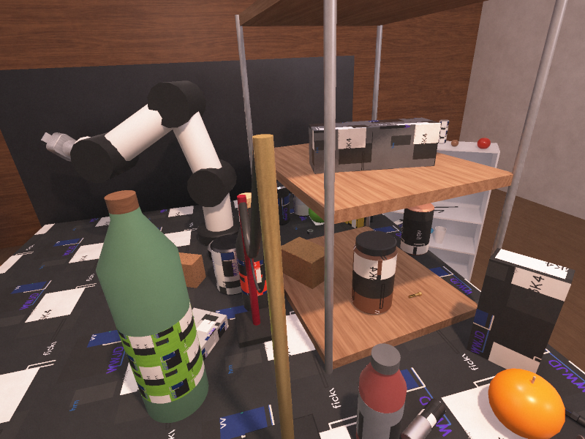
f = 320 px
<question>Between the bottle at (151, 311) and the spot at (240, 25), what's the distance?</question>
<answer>approximately 20.6 inches</answer>
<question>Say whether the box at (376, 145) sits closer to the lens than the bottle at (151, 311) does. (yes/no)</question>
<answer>no</answer>
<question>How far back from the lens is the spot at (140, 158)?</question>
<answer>approximately 40.7 inches</answer>
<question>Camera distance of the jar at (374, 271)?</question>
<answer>approximately 20.8 inches</answer>
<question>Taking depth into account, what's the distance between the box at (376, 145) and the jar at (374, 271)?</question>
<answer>approximately 8.1 inches</answer>
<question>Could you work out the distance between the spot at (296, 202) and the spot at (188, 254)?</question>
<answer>approximately 15.8 inches</answer>
